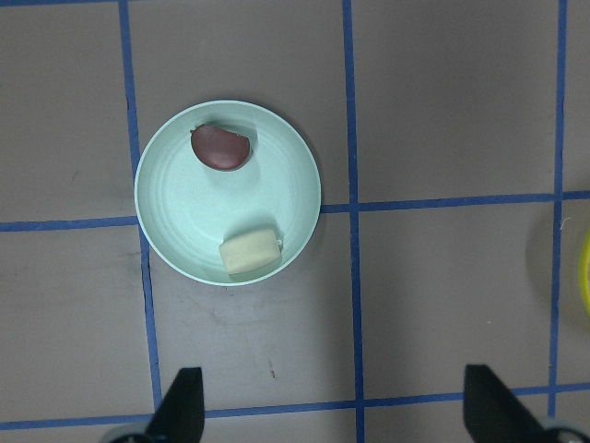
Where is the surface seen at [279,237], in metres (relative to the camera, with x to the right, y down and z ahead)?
(-0.022, 0.019, 0.489)

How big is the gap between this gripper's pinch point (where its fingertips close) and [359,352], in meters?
0.37

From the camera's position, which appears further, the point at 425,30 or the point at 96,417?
the point at 96,417

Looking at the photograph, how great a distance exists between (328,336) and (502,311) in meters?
0.21

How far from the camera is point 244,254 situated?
475 millimetres

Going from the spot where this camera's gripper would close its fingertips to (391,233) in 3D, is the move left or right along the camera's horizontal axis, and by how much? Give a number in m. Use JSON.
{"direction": "right", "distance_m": 0.096}

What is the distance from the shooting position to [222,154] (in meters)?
0.44

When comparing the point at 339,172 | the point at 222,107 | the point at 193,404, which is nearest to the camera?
the point at 193,404

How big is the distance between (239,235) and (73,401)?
0.926 feet

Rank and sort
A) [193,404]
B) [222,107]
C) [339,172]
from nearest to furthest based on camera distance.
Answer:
[193,404] < [222,107] < [339,172]

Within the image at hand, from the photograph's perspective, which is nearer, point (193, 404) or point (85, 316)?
point (193, 404)

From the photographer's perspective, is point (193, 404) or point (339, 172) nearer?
point (193, 404)

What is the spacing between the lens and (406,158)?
488 mm

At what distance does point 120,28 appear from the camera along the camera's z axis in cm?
46.0

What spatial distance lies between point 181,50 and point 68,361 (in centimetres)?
37.9

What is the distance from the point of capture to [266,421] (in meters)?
0.52

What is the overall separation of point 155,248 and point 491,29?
0.45 m

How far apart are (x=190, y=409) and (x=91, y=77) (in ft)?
1.45

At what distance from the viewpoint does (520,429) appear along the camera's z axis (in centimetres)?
11.1

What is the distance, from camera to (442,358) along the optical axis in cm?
51.7

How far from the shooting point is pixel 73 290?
1.602 feet

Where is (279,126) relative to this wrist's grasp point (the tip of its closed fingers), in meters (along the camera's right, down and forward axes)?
(-0.033, -0.160, 0.300)

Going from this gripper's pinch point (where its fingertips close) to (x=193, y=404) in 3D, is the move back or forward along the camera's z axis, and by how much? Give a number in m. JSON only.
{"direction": "back", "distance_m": 0.026}

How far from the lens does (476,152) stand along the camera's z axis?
0.49 meters

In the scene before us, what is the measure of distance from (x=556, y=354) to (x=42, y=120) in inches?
26.01

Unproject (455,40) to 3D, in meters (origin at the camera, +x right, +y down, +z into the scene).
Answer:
(0.176, -0.202, 0.477)

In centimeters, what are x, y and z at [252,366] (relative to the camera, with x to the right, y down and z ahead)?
(-5.6, 17.4, 50.7)
